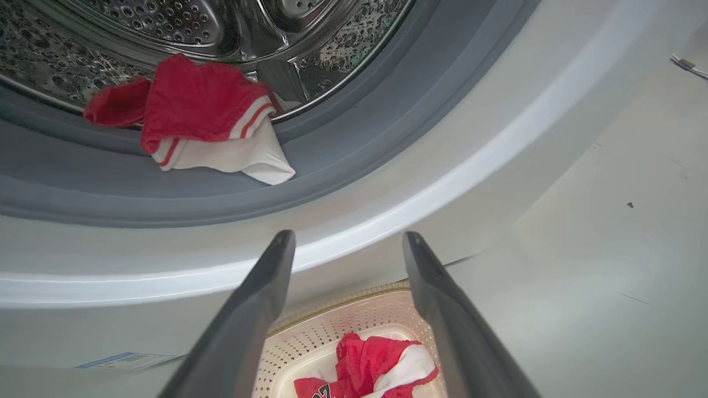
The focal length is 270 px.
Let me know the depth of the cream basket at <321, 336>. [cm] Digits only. 35.6
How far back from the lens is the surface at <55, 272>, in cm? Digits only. 15.4
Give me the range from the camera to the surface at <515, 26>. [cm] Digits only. 12.6
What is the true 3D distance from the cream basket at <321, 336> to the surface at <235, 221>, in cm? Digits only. 24.3
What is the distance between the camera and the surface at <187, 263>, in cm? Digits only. 20.0
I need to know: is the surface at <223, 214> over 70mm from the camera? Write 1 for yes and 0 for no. 1
